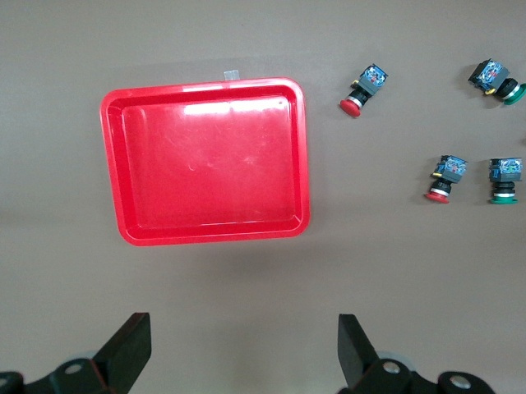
Give the end-effector-frame move to the red tray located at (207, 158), all three parts.
A. left by 90 mm, down by 101 mm, forward by 395 mm
B. right by 90 mm, up by 101 mm, forward by 395 mm
C. left by 90 mm, up by 101 mm, forward by 395 mm
D. right by 90 mm, down by 101 mm, forward by 395 mm
=> C
